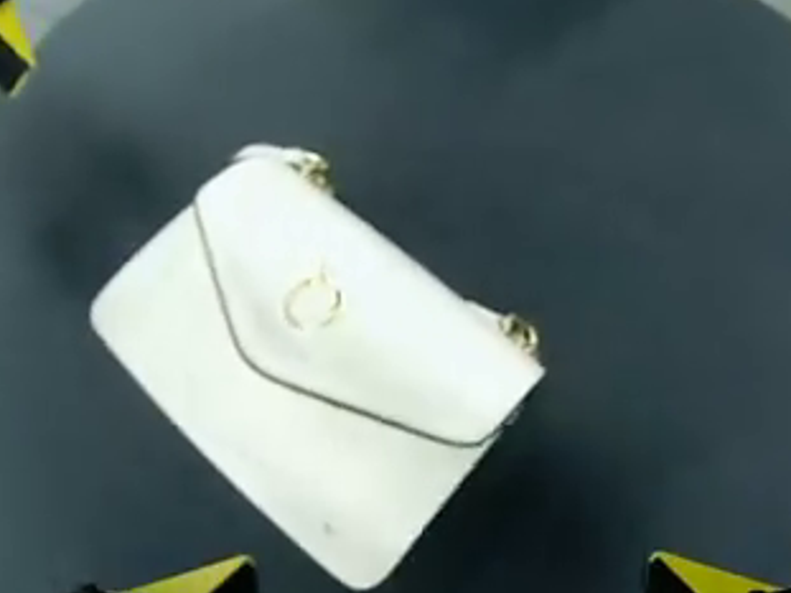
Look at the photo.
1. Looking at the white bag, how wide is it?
13.0 centimeters
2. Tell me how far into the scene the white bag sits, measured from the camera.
22.9 centimeters
